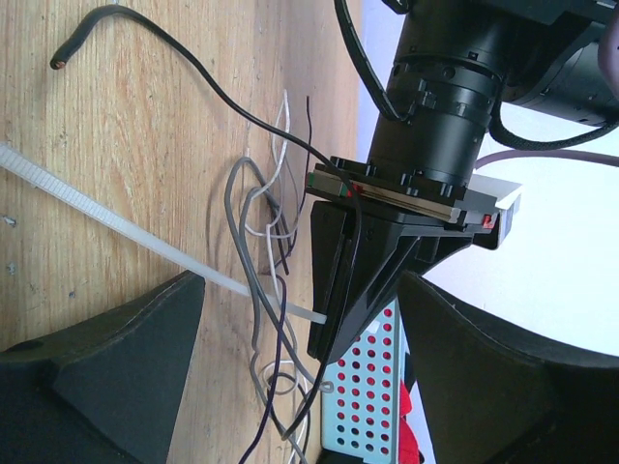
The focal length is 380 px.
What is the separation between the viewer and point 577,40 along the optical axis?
17.2 cm

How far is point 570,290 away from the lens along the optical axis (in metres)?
0.56

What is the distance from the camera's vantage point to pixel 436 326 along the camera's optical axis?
10.7 cm

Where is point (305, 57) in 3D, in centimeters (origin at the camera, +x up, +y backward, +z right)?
(14.9, -31.8, -0.6)

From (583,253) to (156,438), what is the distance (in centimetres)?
63.6

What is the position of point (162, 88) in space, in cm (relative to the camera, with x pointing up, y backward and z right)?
(5.6, -14.4, -5.7)

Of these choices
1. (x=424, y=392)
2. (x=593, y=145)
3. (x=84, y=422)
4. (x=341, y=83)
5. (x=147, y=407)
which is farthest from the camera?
(x=593, y=145)

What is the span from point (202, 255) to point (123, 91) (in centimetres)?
7.8

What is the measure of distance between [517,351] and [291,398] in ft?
0.90

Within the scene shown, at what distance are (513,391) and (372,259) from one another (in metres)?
0.11

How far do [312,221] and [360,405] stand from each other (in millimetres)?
277

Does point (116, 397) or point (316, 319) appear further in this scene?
point (316, 319)

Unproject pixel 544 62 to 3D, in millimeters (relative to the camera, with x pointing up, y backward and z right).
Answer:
(85, -186, 115)

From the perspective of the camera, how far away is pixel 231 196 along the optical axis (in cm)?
20.2

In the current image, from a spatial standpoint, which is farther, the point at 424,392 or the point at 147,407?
the point at 424,392

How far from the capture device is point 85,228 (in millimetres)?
112

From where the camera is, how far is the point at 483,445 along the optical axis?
0.257 ft

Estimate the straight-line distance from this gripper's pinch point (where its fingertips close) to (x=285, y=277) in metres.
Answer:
0.15

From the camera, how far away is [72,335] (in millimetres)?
82

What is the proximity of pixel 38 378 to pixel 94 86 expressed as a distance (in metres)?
0.09

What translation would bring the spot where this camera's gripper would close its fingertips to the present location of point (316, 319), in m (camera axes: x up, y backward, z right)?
(-0.025, -0.044, 0.008)

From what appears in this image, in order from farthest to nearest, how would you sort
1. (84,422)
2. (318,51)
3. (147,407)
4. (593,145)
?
1. (593,145)
2. (318,51)
3. (147,407)
4. (84,422)

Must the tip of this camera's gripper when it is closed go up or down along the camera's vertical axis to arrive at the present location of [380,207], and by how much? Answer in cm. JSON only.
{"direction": "up", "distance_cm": 3.0}

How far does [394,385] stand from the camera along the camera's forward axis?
1.255ft

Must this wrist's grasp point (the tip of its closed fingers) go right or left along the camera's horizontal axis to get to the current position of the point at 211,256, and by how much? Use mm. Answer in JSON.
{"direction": "left", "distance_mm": 43}

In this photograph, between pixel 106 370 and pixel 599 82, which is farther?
pixel 599 82

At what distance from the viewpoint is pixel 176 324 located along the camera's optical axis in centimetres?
12.0
